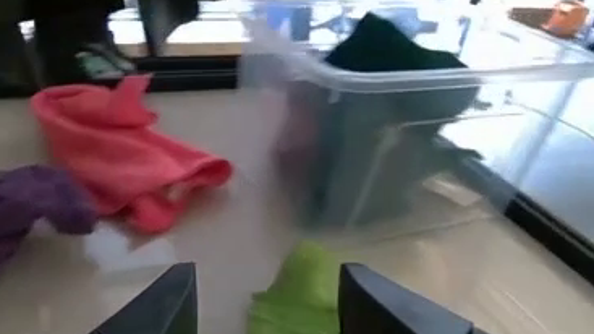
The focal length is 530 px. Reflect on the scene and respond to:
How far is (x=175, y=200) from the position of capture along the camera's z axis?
0.41 m

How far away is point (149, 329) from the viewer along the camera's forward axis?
0.232 feet

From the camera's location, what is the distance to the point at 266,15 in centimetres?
47.4

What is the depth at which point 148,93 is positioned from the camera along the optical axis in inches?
23.94

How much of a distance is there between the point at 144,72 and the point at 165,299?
0.57 metres

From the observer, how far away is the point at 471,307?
38.7 centimetres

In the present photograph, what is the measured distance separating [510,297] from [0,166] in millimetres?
420

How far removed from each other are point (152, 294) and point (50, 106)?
42.3 centimetres

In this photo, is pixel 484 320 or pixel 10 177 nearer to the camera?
pixel 10 177

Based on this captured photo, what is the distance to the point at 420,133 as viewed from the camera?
0.39 metres

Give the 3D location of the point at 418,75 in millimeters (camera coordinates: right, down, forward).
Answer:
(73, -56, 343)

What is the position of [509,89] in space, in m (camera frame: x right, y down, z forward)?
(0.150, -0.055, 0.408)

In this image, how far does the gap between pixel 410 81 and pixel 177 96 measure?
348 millimetres

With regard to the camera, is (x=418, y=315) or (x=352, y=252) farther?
(x=352, y=252)

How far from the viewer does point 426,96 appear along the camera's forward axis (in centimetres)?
36.9

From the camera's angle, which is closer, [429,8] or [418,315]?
[418,315]

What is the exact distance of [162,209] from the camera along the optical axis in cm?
40.0

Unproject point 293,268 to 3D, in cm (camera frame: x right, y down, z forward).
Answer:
(-0.3, 6.4, 33.5)

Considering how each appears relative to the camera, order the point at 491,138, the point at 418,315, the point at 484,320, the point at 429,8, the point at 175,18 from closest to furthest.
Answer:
1. the point at 418,315
2. the point at 175,18
3. the point at 484,320
4. the point at 491,138
5. the point at 429,8

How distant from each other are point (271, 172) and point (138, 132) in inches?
5.07

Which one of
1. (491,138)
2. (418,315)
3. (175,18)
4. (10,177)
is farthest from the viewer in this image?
(491,138)

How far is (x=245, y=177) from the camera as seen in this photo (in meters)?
0.48

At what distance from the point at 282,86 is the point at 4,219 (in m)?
0.21
